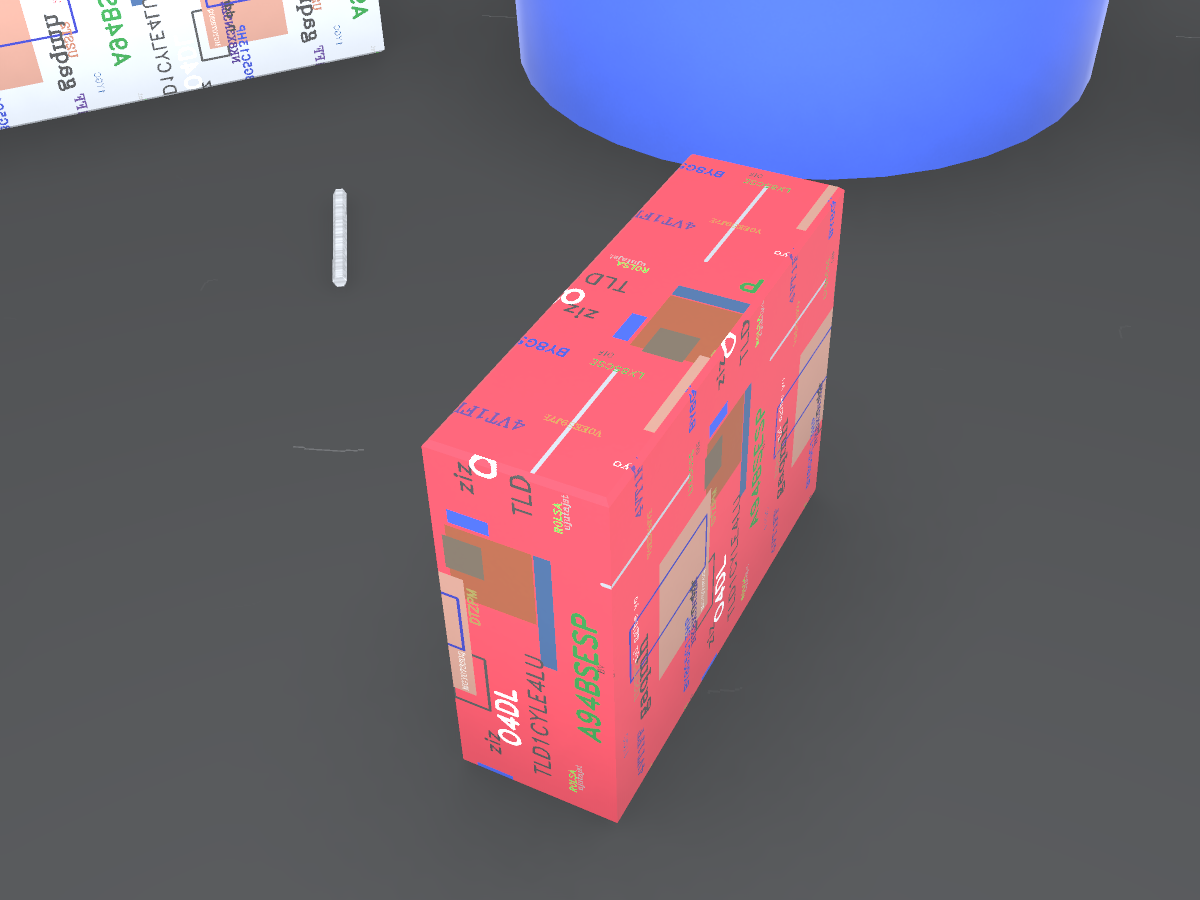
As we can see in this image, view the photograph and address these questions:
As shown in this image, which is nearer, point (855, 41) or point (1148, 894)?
point (1148, 894)

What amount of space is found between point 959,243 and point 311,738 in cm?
19.3

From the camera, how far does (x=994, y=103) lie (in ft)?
1.187

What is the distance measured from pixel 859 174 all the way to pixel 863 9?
4.4 cm

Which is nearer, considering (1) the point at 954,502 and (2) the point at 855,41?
(1) the point at 954,502

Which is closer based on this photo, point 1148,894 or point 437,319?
point 1148,894

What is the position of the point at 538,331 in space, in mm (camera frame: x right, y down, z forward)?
(-9, -17, 205)

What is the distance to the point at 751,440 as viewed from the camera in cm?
22.7

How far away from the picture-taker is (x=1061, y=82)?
37.6 centimetres

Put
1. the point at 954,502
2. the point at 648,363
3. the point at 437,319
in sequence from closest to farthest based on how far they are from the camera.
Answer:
the point at 648,363 < the point at 954,502 < the point at 437,319

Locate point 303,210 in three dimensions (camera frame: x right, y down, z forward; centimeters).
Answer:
(-7.3, -5.9, 36.0)

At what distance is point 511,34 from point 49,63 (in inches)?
5.12

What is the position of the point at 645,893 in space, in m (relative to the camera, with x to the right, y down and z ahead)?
(0.007, 0.064, 0.212)

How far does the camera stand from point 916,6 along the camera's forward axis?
336 mm

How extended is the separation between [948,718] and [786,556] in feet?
0.143

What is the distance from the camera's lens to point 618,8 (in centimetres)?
35.5

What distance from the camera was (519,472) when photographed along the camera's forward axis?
183mm

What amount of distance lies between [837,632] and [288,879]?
0.098 m

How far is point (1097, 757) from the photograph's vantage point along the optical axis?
0.228 m

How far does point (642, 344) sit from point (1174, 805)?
0.108 metres

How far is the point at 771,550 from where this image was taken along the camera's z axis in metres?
0.258

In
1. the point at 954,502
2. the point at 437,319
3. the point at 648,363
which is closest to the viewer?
the point at 648,363

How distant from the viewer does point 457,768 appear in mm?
229
